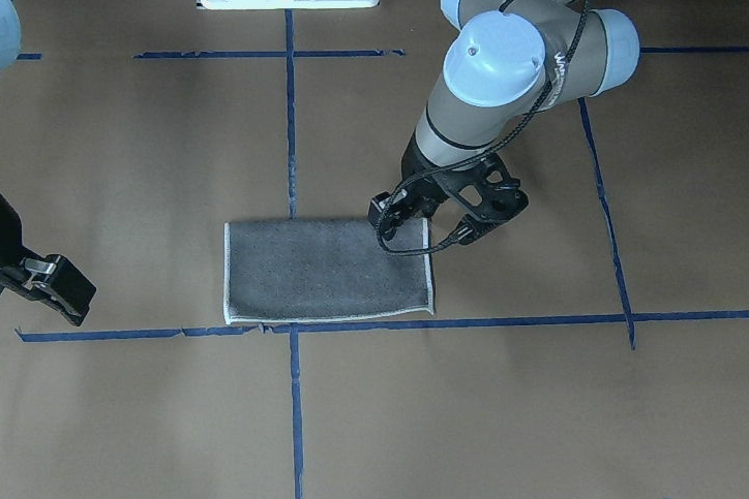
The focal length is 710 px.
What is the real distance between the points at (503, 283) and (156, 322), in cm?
41.7
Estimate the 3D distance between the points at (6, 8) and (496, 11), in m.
0.406
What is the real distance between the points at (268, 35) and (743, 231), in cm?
68.4
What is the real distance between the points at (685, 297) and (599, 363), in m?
0.145
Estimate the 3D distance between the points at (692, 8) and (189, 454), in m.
0.944
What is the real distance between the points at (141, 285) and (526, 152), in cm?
52.2
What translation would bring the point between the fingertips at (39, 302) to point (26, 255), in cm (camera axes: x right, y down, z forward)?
2.8, -4.5, -9.3
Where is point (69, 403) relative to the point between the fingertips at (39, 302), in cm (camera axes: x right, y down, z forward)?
-1.8, 12.2, 12.0
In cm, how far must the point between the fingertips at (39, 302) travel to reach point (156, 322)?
18.0
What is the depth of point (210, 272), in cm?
85.6
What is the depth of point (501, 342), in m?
0.838
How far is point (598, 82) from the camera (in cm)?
65.4
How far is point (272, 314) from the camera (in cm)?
83.4
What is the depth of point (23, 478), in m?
0.755
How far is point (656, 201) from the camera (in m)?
0.924
